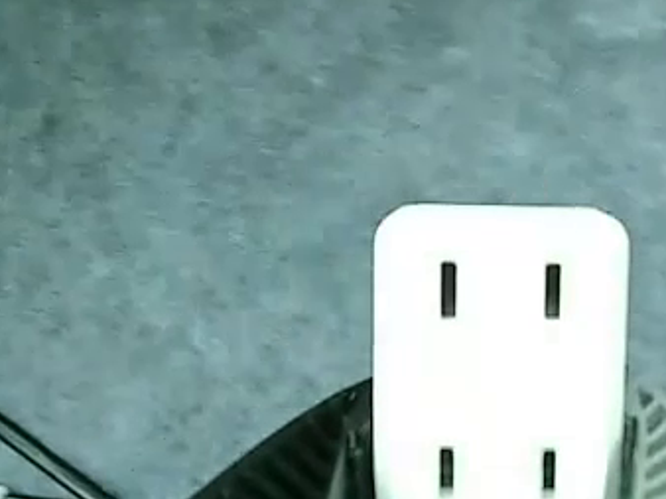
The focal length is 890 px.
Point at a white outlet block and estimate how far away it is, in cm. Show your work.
Pixel: (501, 399)
Opposite edges: (370, 426), (622, 430)
Span in the image = sqrt((622 - 370)**2 + (430 - 426)**2) = 252 px
Physical span ~ 3.3 cm
Distance = focal length * physical span / span in the image = 890 * 3.3 / 252 = 11.7 cm
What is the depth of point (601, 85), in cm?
20.1
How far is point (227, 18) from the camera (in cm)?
20.7
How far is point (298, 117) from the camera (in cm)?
21.1
